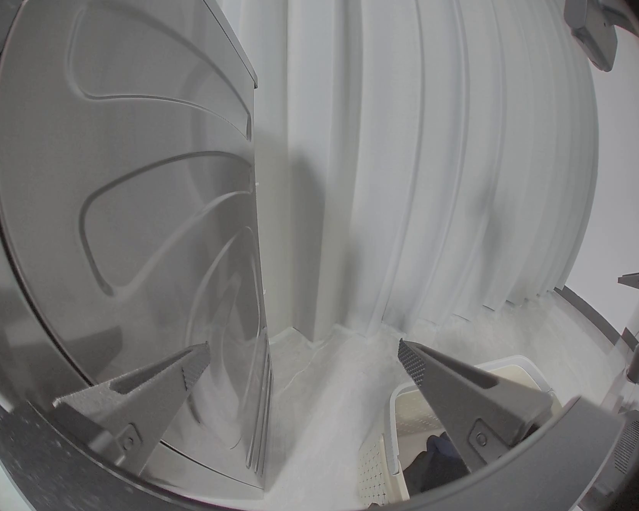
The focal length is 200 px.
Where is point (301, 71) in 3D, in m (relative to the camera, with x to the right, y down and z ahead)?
(-0.037, -0.485, 0.404)

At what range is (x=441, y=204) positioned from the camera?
586 millimetres

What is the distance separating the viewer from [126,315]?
0.205 feet

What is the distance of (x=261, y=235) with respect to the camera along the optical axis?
0.554 meters

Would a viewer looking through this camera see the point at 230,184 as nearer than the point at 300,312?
Yes

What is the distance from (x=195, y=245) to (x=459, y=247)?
86.3cm

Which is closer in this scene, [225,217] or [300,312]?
[225,217]

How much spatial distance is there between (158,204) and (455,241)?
0.878m

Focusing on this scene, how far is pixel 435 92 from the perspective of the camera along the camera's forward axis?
1.496 ft

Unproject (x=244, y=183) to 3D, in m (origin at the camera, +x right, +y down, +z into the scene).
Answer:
(-0.107, -0.104, 0.264)

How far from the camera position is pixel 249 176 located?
291mm

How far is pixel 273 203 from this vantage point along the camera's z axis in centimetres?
54.8

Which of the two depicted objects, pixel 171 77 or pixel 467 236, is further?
pixel 467 236

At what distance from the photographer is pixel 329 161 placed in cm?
47.1

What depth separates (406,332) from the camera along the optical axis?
2.721 ft

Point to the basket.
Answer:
(501, 373)

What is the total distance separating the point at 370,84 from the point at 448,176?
0.362 m

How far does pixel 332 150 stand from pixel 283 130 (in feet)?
0.507
